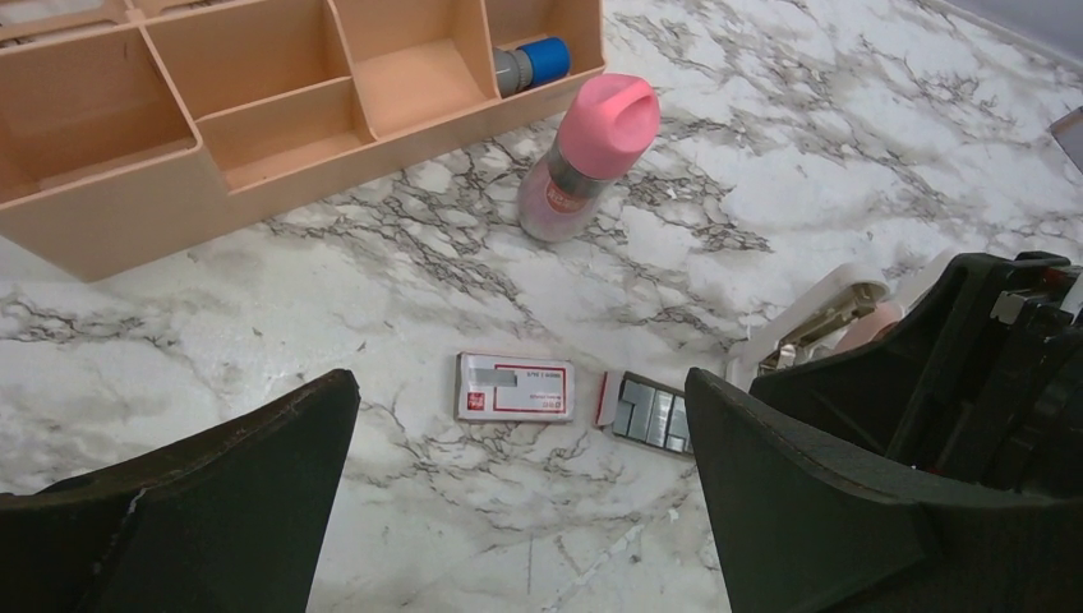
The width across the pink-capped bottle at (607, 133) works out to 3.6 centimetres.
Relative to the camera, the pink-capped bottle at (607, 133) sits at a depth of 24.6 centimetres.
